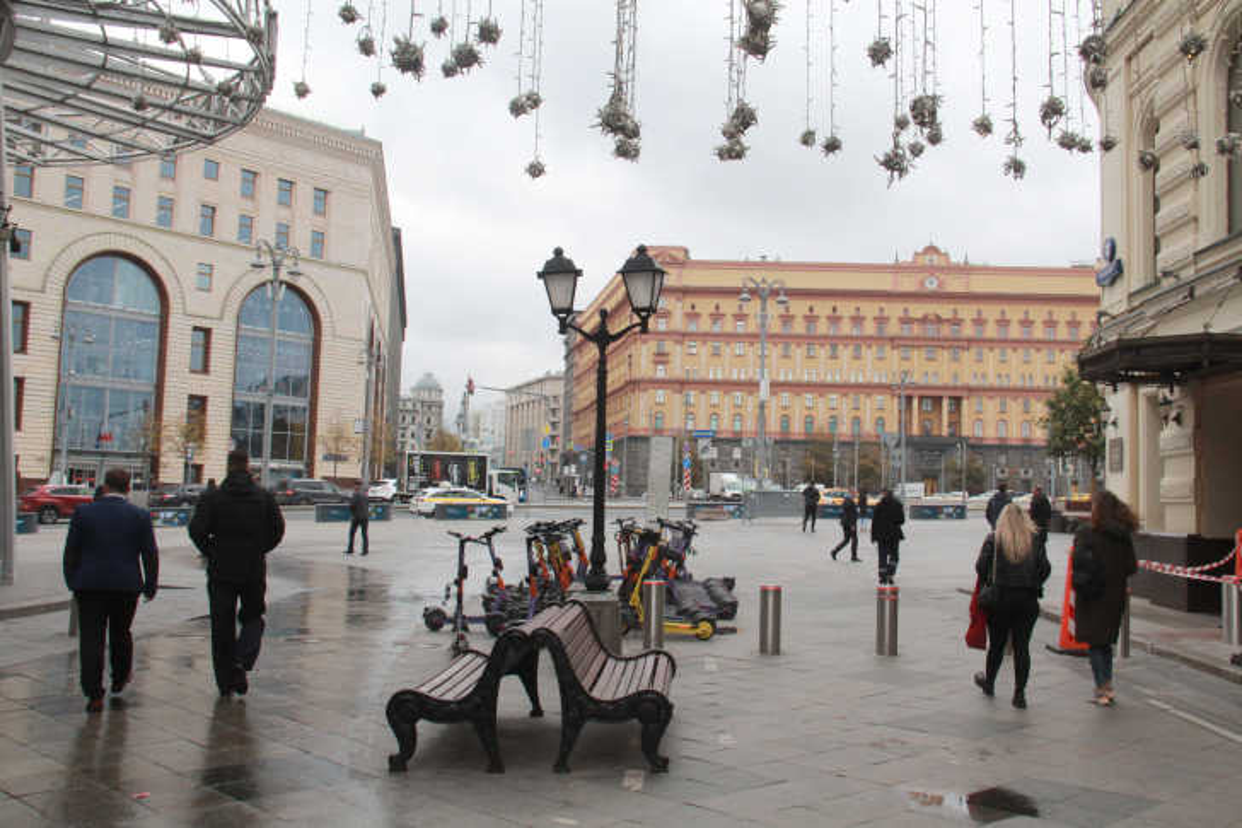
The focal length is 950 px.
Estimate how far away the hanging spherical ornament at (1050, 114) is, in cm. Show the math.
Edges: (1050, 94), (1050, 139)
Physical span ≈ 29.1 cm
Apparent span = 139 − 94 = 45 px
Depth = focal length × physical span / apparent span = 950 × 29.1 / 45 = 614.3 cm
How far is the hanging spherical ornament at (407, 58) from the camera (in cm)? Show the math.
Edges: (393, 37), (419, 81)
Physical span ≈ 30.6 cm
Apparent span = √((419 − 393)² + (81 − 37)²) = 51 px
Depth = focal length × physical span / apparent span = 950 × 30.6 / 51 = 570.0 cm
